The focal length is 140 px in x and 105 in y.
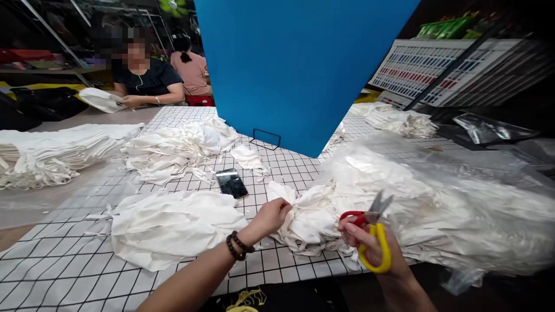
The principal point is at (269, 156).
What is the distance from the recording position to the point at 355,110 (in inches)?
43.01

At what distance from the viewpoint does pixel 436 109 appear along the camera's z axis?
1149mm

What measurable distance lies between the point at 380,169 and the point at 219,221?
53.4 cm

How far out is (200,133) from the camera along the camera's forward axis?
586 millimetres

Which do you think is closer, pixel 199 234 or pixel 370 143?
pixel 199 234

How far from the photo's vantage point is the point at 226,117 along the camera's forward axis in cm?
71.5

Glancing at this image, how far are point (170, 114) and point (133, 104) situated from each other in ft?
0.762

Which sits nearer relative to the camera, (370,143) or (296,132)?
(296,132)

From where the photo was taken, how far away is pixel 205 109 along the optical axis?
992 mm

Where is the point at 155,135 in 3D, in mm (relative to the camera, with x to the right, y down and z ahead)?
(-457, -112, 547)

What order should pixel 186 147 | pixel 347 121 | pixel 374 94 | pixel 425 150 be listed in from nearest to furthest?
pixel 186 147 → pixel 425 150 → pixel 347 121 → pixel 374 94

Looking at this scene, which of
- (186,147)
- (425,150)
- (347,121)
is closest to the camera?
(186,147)

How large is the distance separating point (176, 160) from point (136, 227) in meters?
0.291

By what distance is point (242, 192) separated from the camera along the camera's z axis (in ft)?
1.526

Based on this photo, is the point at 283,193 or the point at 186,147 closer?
the point at 283,193

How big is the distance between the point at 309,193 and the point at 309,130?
31.2 centimetres

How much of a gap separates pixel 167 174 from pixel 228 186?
0.236 meters

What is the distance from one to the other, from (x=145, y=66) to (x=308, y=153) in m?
1.288

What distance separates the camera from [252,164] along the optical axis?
1.868ft

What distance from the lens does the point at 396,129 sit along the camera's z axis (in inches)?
33.45

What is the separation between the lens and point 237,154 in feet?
2.017

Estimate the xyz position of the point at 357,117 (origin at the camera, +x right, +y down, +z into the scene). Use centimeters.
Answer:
(67.8, -40.0, 104.1)

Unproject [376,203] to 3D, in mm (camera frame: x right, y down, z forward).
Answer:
(174, 100, 219)
